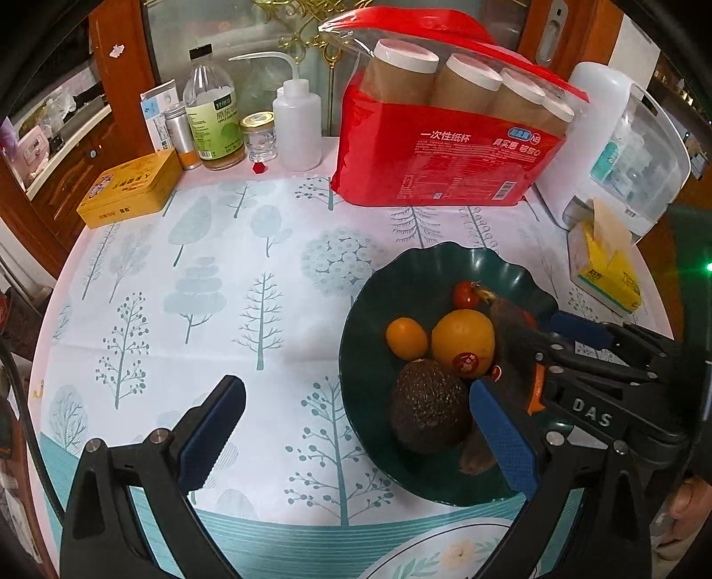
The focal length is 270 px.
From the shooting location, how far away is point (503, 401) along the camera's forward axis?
3.34 inches

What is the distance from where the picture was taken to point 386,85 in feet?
0.543

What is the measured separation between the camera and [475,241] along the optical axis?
0.302 m

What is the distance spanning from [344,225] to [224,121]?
0.739ft

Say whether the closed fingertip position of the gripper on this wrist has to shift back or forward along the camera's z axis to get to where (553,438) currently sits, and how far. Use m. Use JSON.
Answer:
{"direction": "back", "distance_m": 0.069}

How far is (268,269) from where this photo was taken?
263 millimetres

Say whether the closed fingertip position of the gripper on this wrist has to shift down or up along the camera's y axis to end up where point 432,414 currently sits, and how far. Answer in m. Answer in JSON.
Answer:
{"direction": "down", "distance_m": 0.034}

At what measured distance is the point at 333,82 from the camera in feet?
1.096

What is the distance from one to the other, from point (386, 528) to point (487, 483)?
88mm

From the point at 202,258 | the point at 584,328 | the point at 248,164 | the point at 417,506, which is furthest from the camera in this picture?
the point at 248,164

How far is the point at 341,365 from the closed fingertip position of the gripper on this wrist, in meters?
0.067

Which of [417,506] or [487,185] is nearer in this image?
[417,506]

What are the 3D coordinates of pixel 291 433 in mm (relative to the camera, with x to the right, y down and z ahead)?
(-49, 103, 194)

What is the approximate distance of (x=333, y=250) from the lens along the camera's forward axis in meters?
0.278

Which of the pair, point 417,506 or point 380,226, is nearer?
point 417,506

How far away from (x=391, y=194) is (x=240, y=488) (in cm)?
32.5

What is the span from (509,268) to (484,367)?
0.427 feet

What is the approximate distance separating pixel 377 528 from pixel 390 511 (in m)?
0.018

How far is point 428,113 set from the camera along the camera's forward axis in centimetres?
18.7

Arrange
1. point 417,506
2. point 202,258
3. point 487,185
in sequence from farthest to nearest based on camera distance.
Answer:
point 487,185 > point 202,258 > point 417,506

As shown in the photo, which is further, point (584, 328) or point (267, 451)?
point (267, 451)

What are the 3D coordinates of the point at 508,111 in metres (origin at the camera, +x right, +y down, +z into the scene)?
(0.155, -0.191, 0.192)

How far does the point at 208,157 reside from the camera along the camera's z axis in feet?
1.025

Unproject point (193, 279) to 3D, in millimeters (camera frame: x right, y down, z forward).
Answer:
(-168, -23, 251)

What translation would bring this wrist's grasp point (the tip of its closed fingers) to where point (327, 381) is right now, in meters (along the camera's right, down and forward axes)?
(-0.022, 0.030, 0.086)

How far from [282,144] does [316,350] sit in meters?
0.265

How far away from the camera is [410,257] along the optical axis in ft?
0.815
